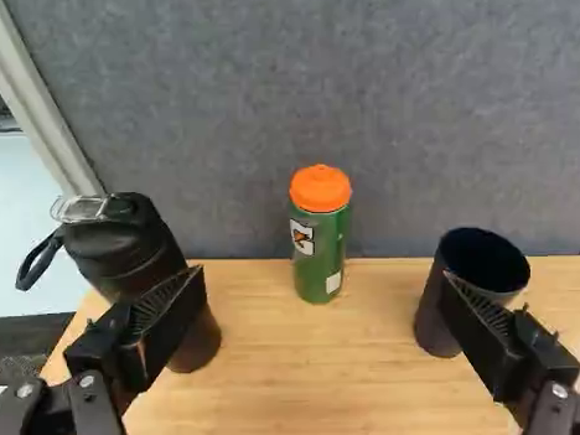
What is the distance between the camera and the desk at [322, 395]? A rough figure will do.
about 36 centimeters
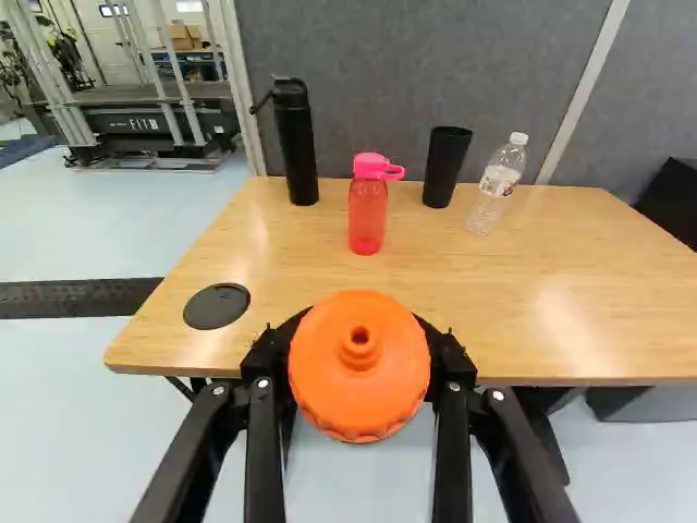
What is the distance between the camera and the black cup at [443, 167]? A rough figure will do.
about 58 centimeters
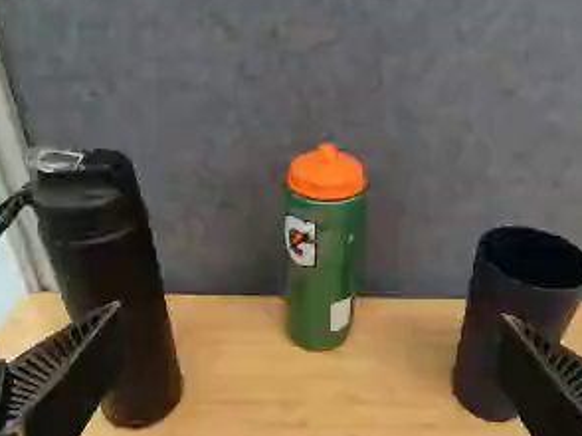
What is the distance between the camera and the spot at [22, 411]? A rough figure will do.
about 12 centimeters
